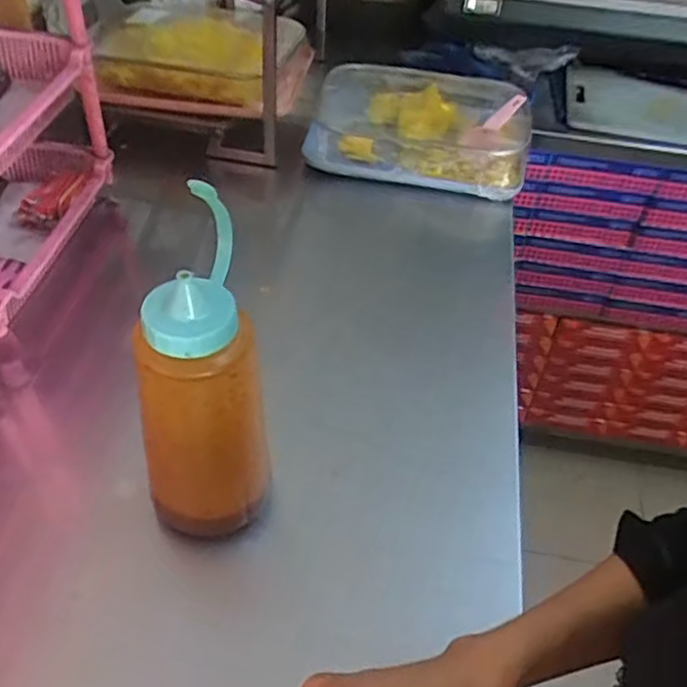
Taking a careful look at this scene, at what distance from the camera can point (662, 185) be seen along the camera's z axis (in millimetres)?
1170

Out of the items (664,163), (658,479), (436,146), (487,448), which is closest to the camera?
(487,448)

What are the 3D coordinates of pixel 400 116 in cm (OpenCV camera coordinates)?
(8.7, -34.8, 105.1)

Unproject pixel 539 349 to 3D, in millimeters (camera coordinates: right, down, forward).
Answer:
(424, 12, 1483)

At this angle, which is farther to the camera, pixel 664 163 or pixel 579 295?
pixel 579 295

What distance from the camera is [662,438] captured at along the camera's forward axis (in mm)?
1629

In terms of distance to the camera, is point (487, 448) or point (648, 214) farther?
point (648, 214)

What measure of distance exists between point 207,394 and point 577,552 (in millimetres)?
1322

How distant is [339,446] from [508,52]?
3.131 ft

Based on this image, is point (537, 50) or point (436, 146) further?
point (537, 50)

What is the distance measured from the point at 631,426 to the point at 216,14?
125.1cm

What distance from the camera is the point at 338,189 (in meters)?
0.962

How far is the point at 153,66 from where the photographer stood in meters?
0.945

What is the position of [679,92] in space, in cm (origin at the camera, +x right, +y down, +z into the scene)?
(59.2, -44.2, 120.9)

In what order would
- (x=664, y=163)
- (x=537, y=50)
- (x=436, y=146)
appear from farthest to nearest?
(x=537, y=50), (x=664, y=163), (x=436, y=146)

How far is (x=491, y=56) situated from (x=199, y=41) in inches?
23.11

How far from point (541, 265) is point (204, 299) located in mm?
1018

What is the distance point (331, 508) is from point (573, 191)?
844 mm

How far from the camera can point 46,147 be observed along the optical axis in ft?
2.784

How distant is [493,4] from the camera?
1.228 meters

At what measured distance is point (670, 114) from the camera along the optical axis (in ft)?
3.896

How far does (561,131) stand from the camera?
1132mm

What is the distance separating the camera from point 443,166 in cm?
94.6
